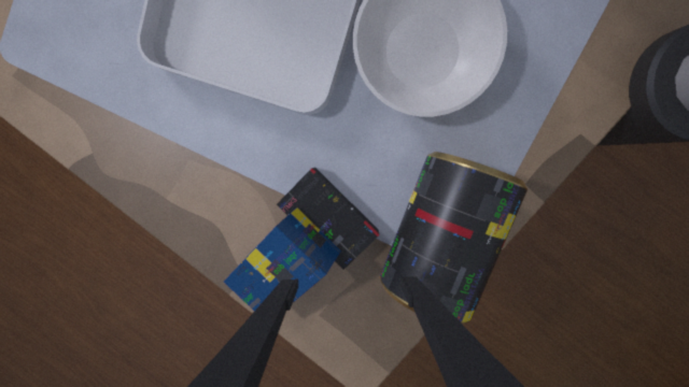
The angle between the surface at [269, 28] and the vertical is 90°.
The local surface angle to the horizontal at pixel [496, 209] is 18°.
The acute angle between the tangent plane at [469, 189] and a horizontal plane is 16°.
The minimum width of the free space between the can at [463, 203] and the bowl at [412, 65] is 0.03 m.
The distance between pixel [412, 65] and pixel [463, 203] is 0.13 m.
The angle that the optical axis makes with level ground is 83°.
